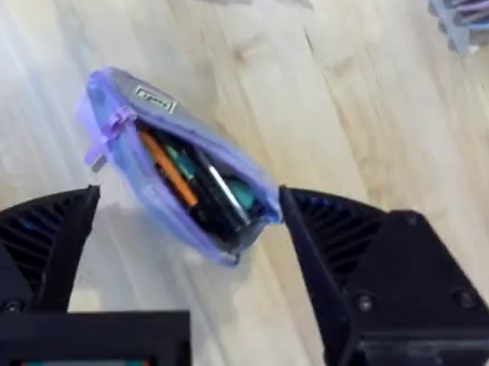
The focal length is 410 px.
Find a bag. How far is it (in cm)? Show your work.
Pixel: (208, 194)
Opposite edges: (85, 93), (258, 235)
Size in the image = √((258 - 85)² + (235 - 93)²) = 224 px
Real size ≈ 21.0 cm
Depth = focal length · real size / size in the image = 410 · 21.0 / 224 = 38.4 cm
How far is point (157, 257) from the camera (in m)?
0.422
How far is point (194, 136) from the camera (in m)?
0.344
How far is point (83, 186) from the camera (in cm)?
41.1
